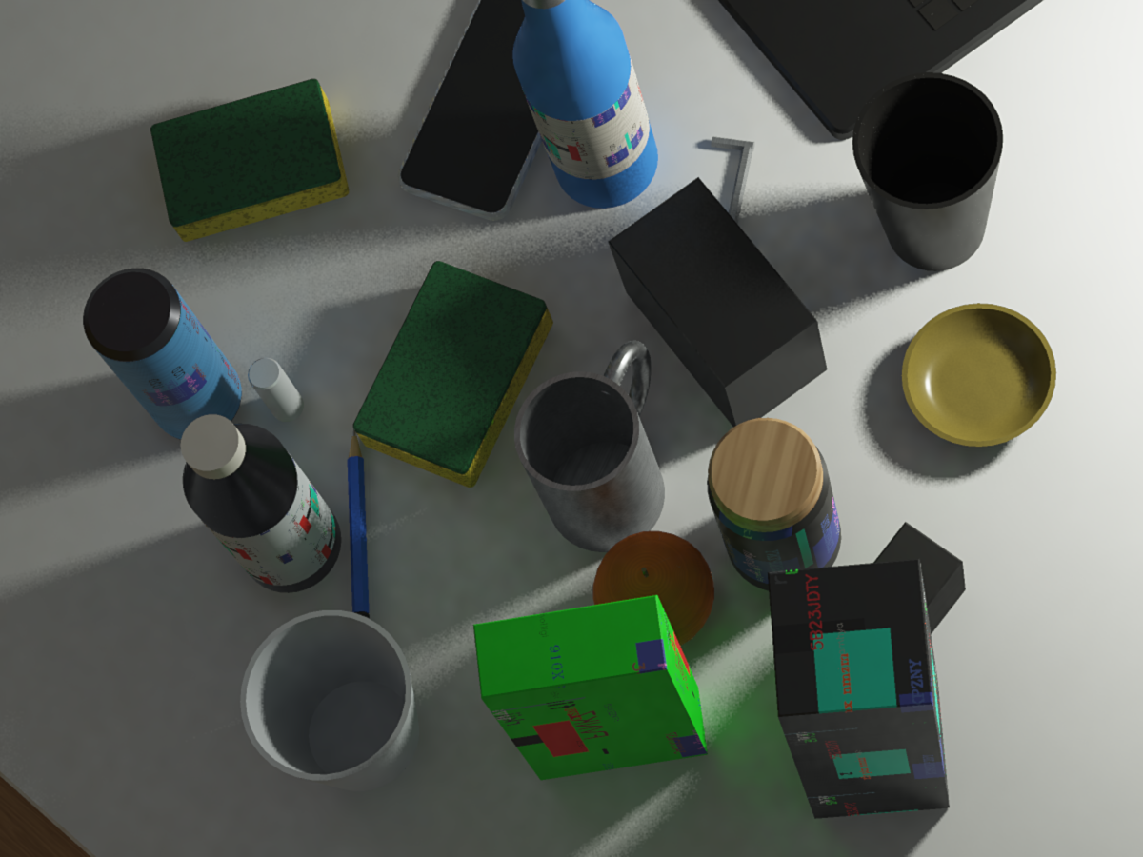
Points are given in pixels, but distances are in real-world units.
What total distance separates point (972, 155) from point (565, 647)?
1.266 ft

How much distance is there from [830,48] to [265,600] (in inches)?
17.52

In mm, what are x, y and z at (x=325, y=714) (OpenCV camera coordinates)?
(-133, 155, 1603)

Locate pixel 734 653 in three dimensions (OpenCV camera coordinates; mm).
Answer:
(87, 120, 1584)

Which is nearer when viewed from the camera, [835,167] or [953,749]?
[953,749]

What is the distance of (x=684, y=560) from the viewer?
155.0 cm

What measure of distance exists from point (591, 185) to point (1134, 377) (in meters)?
0.32

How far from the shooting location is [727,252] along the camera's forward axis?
158.1cm

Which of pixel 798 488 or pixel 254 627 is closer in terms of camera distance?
pixel 798 488

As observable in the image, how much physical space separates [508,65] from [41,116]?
283 millimetres

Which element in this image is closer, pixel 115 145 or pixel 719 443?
pixel 719 443

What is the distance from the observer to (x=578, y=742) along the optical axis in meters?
1.51

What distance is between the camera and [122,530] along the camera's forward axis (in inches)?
65.44

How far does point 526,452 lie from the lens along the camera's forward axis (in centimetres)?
154.6

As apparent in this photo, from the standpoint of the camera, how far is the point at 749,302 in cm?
156.9

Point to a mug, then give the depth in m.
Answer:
[589,447], 1.632 m

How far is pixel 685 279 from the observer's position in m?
1.58

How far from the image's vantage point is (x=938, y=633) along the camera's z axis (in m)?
1.57
